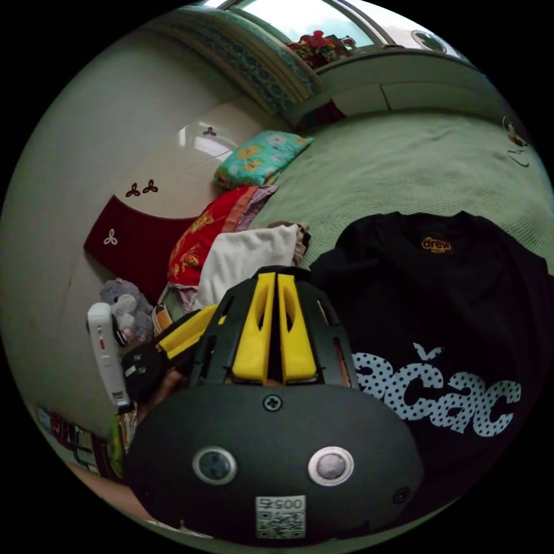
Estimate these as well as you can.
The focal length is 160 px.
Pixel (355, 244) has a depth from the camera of 26.5cm.
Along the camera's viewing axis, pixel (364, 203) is 33.0cm out.
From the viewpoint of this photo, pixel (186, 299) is 59.1cm away.
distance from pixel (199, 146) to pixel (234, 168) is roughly 37.1cm
